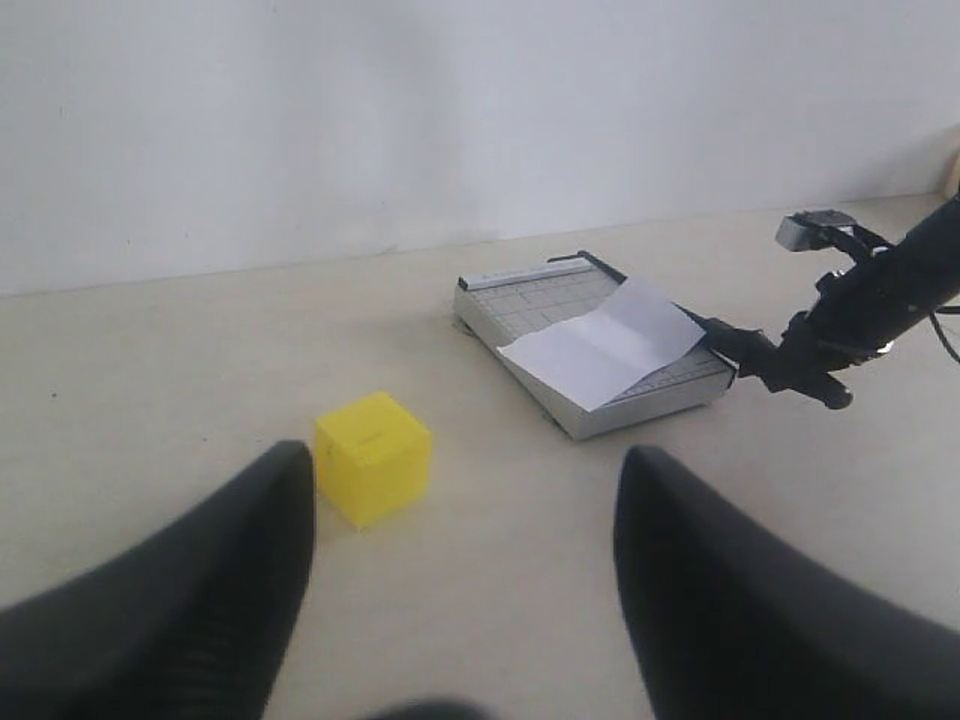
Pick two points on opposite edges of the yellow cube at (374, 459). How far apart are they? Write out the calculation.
Real size ~ 8.3 cm
Endpoints: (346, 407), (400, 507)
Apparent size = sqrt((400 - 346)**2 + (507 - 407)**2) = 114 px
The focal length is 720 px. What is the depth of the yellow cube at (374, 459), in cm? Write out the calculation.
Depth = focal length * real size / apparent size = 720 * 8.3 / 114 = 52.4 cm
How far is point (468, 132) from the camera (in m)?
0.823
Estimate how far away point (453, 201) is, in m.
0.867
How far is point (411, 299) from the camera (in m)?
0.785
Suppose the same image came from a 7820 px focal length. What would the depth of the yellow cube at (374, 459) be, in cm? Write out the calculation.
Depth = focal length * real size / apparent size = 7820 * 8.3 / 114 = 569.4 cm
